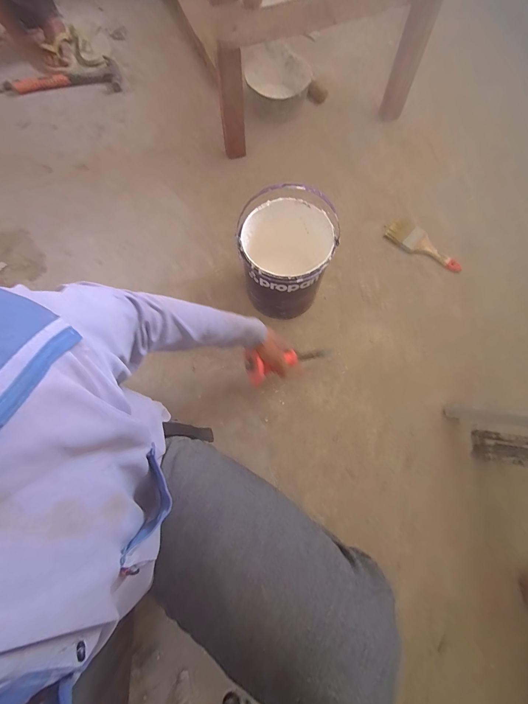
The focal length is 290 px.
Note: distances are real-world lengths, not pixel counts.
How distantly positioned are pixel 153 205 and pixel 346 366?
2.127 ft

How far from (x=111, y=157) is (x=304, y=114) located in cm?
57.4

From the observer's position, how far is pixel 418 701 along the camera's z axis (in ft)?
1.693

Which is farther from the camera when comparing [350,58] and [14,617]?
[350,58]

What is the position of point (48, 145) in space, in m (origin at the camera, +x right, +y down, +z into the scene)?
(-0.625, -0.599, 0.855)

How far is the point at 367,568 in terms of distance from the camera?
280 mm

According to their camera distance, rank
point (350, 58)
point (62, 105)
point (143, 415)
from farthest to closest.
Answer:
point (350, 58) > point (62, 105) > point (143, 415)

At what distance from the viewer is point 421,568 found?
565 millimetres

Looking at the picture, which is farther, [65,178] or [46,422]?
[65,178]

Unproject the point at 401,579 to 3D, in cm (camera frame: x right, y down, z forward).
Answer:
(25.8, 42.8, 55.4)

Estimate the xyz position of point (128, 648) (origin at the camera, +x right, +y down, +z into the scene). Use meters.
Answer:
(-0.164, 0.359, 0.357)

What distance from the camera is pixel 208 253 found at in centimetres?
74.8

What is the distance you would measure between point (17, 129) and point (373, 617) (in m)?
1.318

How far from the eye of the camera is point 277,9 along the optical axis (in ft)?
1.857

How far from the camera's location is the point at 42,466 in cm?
14.7

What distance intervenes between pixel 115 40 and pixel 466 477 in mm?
1635

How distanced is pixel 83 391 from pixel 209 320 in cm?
27.1

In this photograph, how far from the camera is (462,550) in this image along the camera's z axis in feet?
1.860

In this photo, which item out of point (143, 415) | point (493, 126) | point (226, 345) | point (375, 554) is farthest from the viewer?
point (493, 126)

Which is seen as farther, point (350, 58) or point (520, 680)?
point (350, 58)

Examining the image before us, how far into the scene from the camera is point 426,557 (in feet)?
1.878

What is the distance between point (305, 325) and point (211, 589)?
0.544m

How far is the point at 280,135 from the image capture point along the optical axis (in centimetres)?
84.7
